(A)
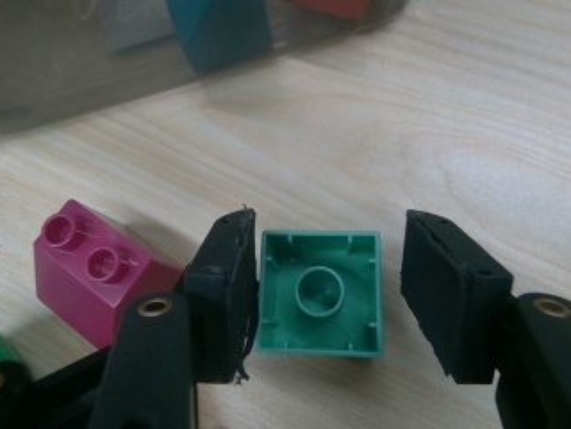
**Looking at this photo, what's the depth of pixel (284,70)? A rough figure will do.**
Estimated at 148 millimetres.

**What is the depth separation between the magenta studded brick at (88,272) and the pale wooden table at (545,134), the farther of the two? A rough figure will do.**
Looks like 29 millimetres.

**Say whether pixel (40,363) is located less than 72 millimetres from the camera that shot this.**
no

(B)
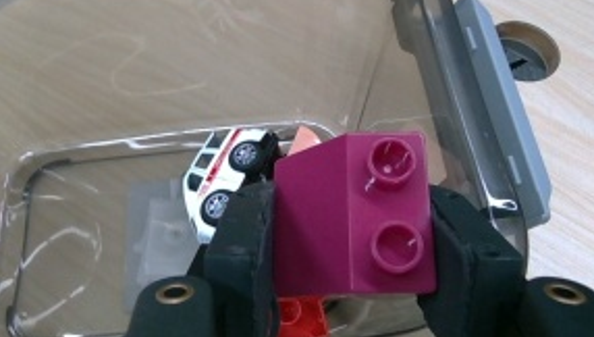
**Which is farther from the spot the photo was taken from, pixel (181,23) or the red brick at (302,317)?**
Pixel (181,23) sits farther back.

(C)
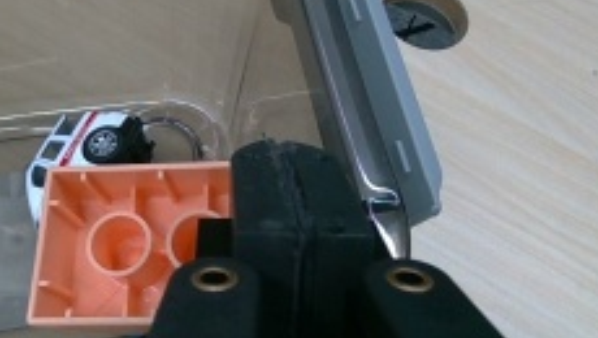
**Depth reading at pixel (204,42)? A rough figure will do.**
Maybe 243 millimetres.

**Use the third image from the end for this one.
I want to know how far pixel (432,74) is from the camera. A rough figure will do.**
Pixel (432,74) sits about 140 millimetres away.

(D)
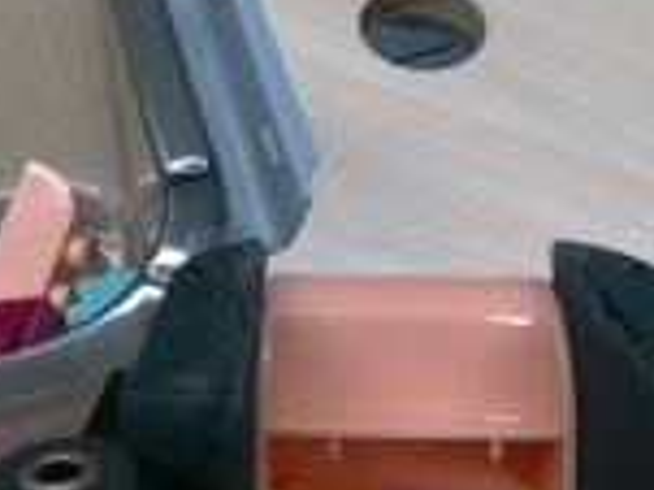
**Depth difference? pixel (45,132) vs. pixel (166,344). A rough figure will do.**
Looks like 226 millimetres.

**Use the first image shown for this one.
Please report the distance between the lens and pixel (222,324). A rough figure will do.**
It's 71 millimetres away.

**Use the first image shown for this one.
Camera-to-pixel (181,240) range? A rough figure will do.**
The camera is 134 millimetres from pixel (181,240).

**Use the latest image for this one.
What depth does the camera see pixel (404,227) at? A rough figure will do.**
I'd say 316 millimetres.

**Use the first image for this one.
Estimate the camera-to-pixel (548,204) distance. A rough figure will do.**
About 122 millimetres from the camera.

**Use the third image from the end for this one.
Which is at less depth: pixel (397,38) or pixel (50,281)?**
Pixel (397,38) is the nearer one.

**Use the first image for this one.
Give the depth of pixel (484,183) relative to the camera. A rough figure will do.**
The camera is 126 millimetres from pixel (484,183).

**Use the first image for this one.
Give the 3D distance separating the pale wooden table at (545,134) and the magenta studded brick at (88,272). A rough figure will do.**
roughly 147 millimetres

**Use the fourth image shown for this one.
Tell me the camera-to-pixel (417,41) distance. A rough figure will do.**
It's 384 millimetres away.

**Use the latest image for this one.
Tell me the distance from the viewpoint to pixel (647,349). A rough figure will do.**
78 millimetres from the camera.

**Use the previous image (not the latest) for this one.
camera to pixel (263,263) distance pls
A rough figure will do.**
About 81 millimetres.

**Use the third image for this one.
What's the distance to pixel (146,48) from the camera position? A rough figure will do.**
244 millimetres, roughly.

